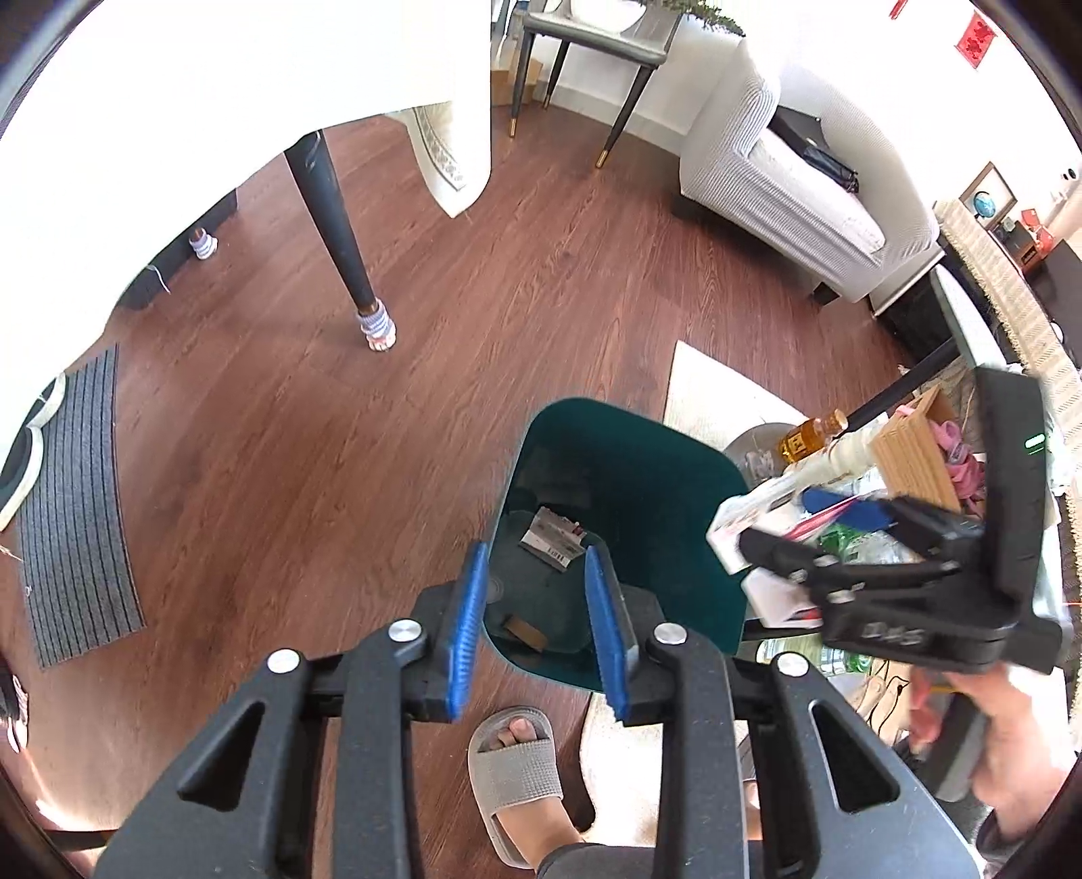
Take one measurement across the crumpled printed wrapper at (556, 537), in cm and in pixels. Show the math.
Actual size ≈ 6.3 cm
Opposite edges: (543, 558), (567, 520)
Apparent size = √((567 - 543)² + (558 - 520)²) = 45 px
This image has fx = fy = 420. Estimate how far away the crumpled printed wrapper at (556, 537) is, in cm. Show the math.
Distance from the camera = focal length × actual size / apparent size = 420 × 6.3 / 45 = 58.8 cm
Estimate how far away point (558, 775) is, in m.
0.414
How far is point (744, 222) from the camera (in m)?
0.906
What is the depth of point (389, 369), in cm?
62.1
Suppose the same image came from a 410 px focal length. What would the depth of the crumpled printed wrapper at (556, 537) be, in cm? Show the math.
Distance from the camera = focal length × actual size / apparent size = 410 × 6.3 / 45 = 57.4 cm
